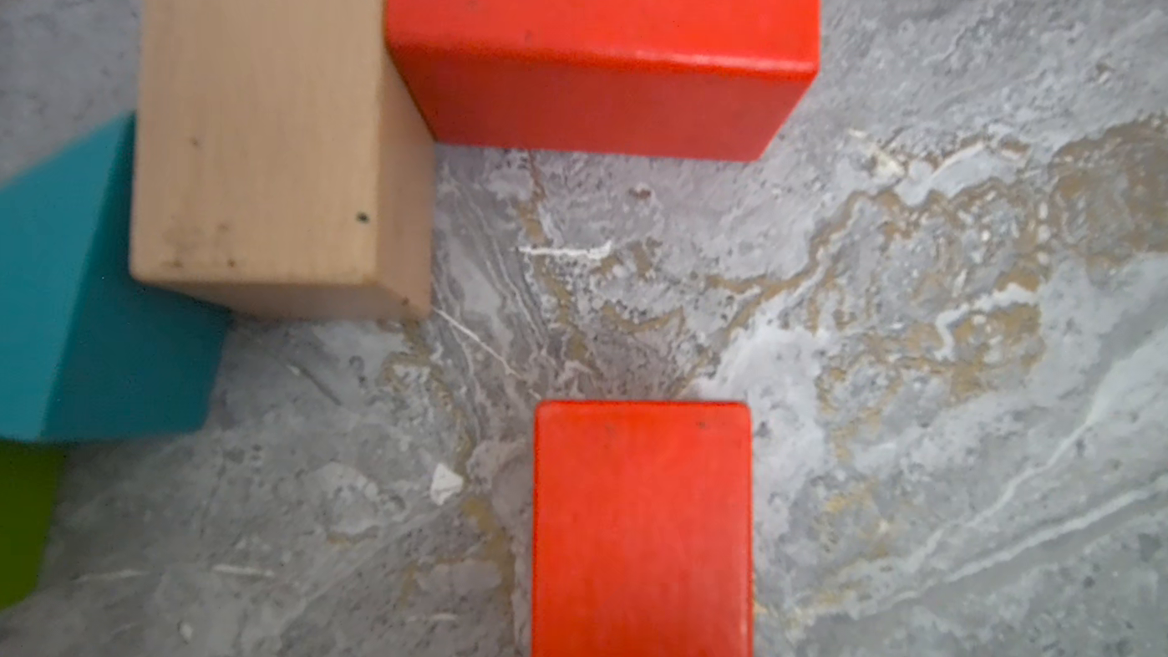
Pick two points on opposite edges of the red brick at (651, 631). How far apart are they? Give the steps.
Actual size ≈ 3.0 cm
Edges: (531, 631), (752, 631)
Apparent size = 752 - 531 = 221 px
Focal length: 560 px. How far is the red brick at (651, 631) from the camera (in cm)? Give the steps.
Distance from the camera = focal length * actual size / apparent size = 560 * 3.0 / 221 = 7.6 cm
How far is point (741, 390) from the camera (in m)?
0.104
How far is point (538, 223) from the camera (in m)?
0.101
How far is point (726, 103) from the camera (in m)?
0.085
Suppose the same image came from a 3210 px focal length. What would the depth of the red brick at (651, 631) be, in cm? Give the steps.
Distance from the camera = focal length * actual size / apparent size = 3210 * 3.0 / 221 = 43.6 cm
